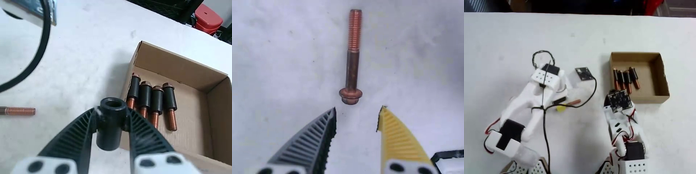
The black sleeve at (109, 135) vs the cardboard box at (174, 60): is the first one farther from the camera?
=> nope
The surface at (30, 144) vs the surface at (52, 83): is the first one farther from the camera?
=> nope
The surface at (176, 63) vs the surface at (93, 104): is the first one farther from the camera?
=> yep
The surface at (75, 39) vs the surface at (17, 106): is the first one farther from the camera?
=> yep
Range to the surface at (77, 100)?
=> 0.219 metres
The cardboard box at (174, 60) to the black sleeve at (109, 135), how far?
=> 0.177 metres
